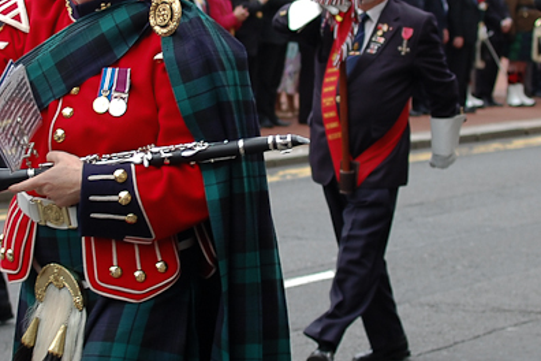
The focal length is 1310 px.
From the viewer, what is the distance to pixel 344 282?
6.23 m

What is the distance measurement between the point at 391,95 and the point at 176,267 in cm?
325

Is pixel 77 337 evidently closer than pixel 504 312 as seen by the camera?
Yes

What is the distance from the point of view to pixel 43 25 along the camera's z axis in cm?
358

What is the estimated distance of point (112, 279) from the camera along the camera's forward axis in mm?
3342

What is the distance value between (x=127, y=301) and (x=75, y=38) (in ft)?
2.26

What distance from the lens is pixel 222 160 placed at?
3.28m

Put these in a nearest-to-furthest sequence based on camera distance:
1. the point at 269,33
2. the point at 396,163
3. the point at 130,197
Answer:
1. the point at 130,197
2. the point at 396,163
3. the point at 269,33

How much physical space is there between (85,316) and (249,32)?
37.6 feet

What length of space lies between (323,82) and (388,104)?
0.39 meters

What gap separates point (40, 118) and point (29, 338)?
59 centimetres

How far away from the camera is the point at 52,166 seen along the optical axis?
3286mm

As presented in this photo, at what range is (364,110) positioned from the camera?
21.1 ft

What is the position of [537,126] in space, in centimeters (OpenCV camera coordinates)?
(338, -68, 1652)

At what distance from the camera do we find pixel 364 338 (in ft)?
23.1

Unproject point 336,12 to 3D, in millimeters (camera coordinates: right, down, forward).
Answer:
(331, -836, 6530)

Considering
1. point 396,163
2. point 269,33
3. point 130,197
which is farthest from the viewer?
point 269,33

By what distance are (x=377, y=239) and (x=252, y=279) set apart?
9.64 feet

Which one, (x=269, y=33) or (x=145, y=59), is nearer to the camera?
(x=145, y=59)

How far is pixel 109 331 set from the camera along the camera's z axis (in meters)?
3.34

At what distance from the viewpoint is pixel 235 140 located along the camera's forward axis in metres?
3.35

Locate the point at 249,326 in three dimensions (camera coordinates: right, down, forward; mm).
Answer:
(-55, 377, 3438)

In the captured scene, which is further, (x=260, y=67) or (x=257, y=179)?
(x=260, y=67)
